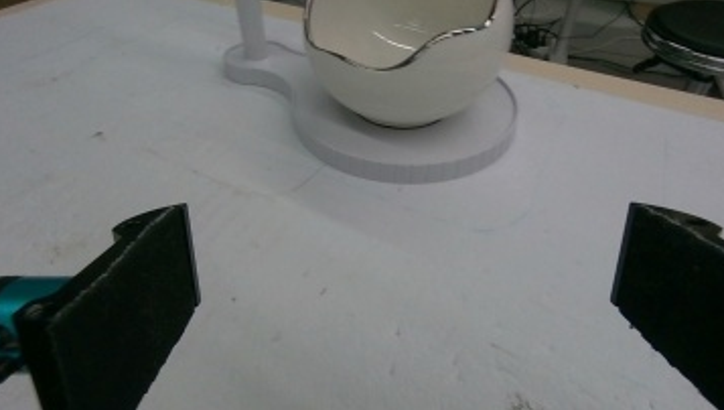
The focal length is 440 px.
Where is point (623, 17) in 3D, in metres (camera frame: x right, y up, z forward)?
(1.083, 0.777, 1.820)

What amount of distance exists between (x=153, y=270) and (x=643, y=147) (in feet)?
1.121

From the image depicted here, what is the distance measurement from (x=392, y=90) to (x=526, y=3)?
6.375 feet

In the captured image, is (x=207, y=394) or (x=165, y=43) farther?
(x=165, y=43)

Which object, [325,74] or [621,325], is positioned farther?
[325,74]

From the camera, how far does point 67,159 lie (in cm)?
30.1

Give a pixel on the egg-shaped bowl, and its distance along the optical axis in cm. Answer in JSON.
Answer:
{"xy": [404, 41], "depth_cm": 33.8}

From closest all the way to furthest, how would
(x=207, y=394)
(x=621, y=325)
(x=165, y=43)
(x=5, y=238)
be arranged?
(x=207, y=394)
(x=621, y=325)
(x=5, y=238)
(x=165, y=43)

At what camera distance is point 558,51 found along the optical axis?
1767 mm

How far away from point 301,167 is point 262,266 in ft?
0.276

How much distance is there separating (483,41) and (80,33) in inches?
17.03

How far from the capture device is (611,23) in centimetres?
184.2

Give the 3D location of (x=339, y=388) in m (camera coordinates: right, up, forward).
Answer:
(-0.010, -0.078, 0.188)

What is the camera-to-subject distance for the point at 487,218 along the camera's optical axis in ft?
0.860

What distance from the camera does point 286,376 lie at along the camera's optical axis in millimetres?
191

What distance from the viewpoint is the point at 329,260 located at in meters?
0.238

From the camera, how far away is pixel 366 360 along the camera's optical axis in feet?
0.647

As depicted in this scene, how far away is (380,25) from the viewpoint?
0.334 m
